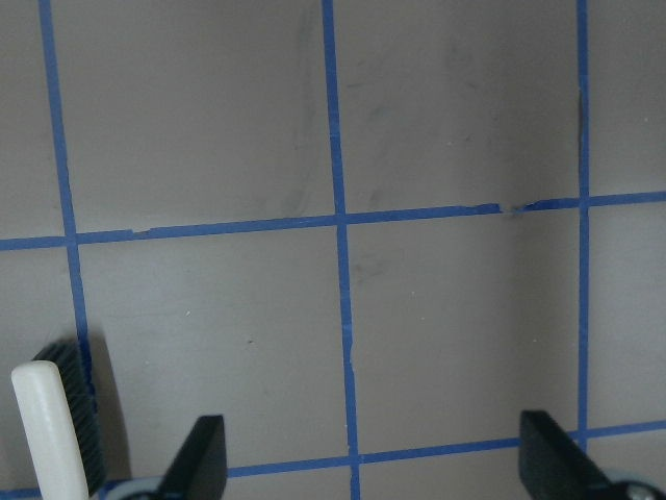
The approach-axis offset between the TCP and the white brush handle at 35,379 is 8.9 inches.
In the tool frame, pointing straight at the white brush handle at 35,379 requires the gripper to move down.
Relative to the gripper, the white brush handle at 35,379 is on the left.
